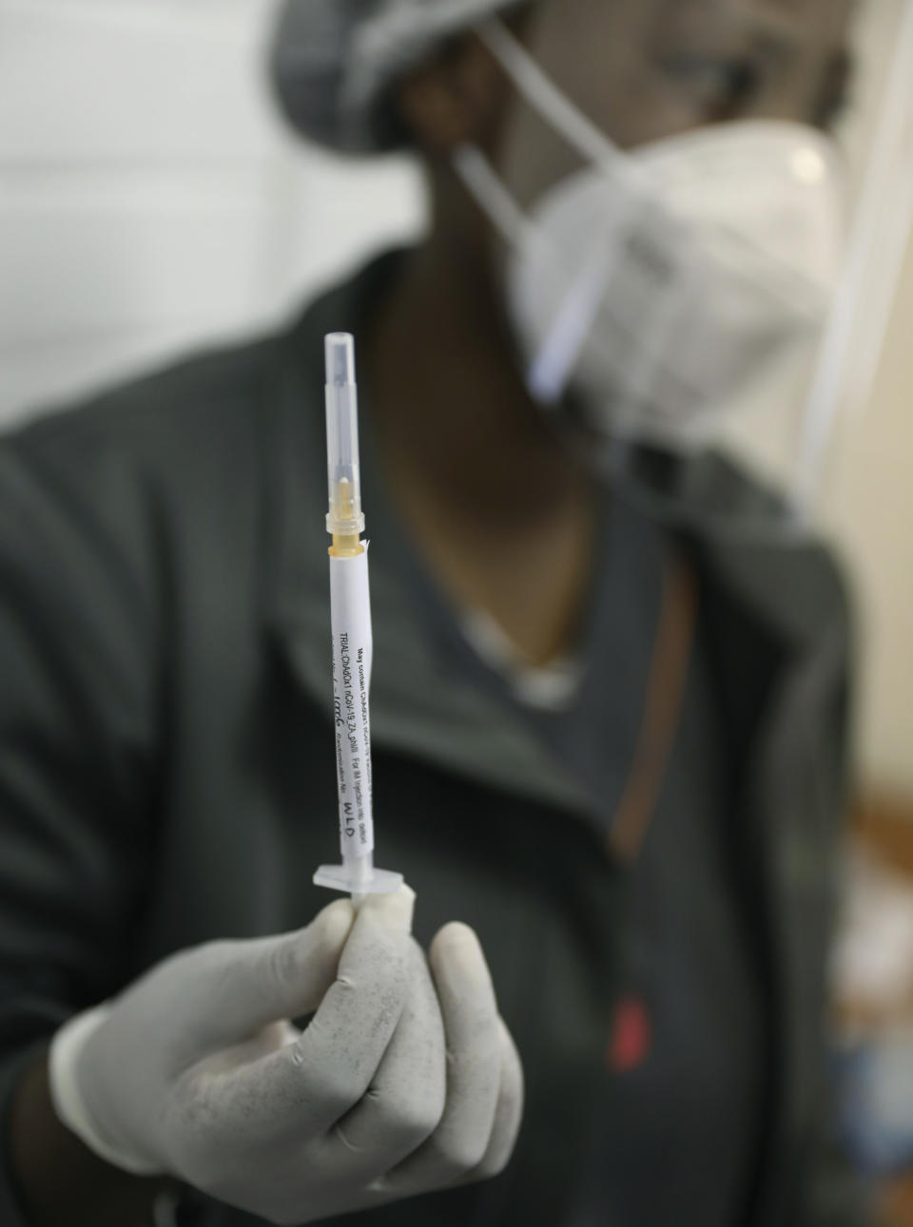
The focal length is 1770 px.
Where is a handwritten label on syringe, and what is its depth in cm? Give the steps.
Pixel: (352, 700)
Opposite edges: (347, 559), (358, 855)
Span in the image = √((358 − 347)² + (855 − 559)²) = 296 px
Physical span ≈ 6.9 cm
Distance from the camera = focal length × physical span ÷ span in the image = 1770 × 6.9 ÷ 296 = 41.3 cm
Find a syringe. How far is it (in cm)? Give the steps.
Pixel: (349, 637)
Opposite edges: (339, 333), (359, 892)
Span in the image = √((359 − 339)² + (892 − 333)²) = 559 px
Physical span ≈ 12.9 cm
Distance from the camera = focal length × physical span ÷ span in the image = 1770 × 12.9 ÷ 559 = 40.8 cm
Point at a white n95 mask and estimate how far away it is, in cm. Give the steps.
Pixel: (662, 265)
Opposite edges: (507, 295), (842, 232)
Span in the image = √((842 − 507)² + (295 − 232)²) = 341 px
Physical span ≈ 12.9 cm
Distance from the camera = focal length × physical span ÷ span in the image = 1770 × 12.9 ÷ 341 = 67.0 cm
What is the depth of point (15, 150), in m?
0.783
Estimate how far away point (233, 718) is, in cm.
59.6
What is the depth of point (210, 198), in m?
0.895
